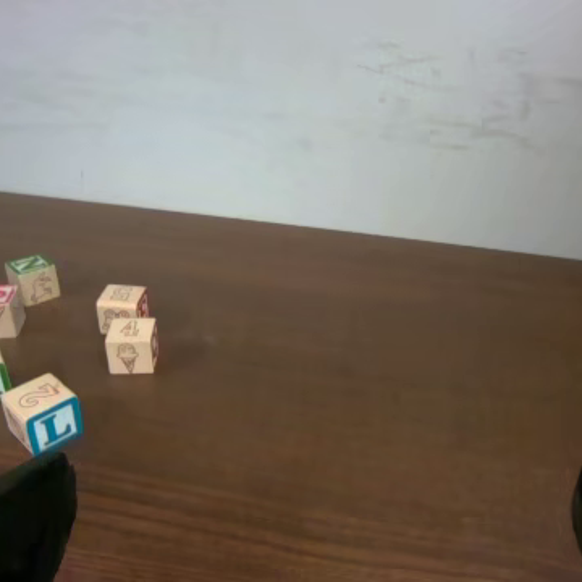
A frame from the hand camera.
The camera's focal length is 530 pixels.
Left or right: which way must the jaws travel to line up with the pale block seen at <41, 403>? Confirmed: left.
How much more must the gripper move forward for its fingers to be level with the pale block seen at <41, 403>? 17.3 centimeters more.
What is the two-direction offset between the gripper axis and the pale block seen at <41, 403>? It's 16.3 centimeters left and 11.3 centimeters down in the gripper's frame.
